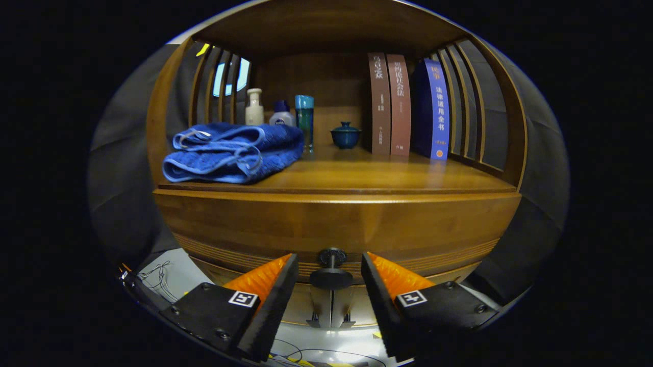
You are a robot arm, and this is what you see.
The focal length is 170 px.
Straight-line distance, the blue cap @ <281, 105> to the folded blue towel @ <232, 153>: 24.8 cm.
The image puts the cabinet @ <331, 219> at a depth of 12.7 cm.
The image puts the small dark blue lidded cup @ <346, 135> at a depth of 34.0 cm.
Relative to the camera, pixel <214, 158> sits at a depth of 14.5 cm.
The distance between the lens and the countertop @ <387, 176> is 17.1 cm.
